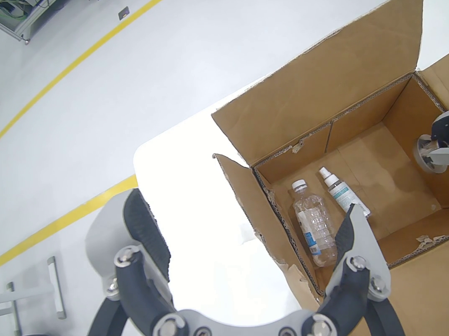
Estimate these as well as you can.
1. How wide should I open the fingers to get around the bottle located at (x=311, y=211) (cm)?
6.4
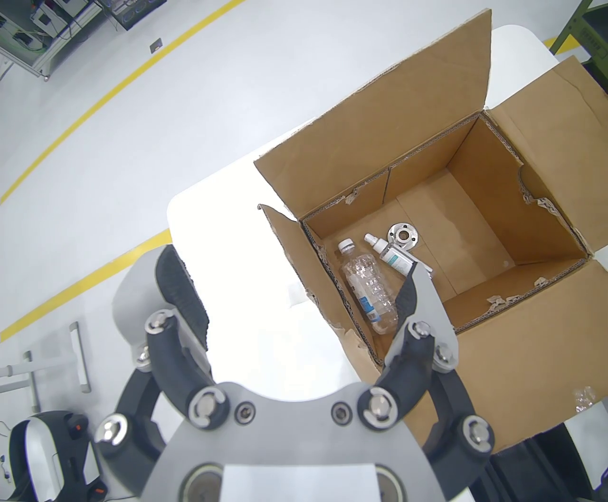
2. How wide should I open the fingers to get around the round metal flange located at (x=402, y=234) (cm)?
5.8
